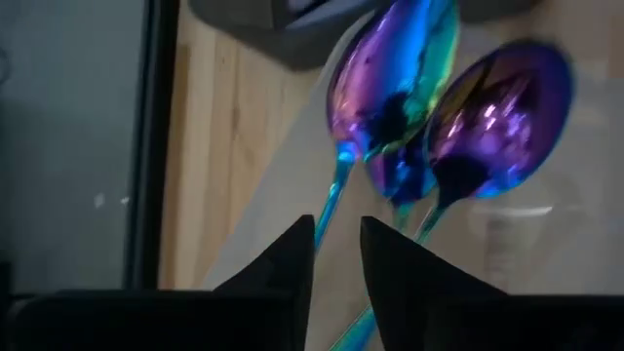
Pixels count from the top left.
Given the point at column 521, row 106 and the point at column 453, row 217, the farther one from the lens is the point at column 453, row 217.
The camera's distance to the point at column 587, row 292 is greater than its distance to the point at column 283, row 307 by 0.112m.
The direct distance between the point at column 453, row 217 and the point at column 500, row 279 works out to 0.040m.
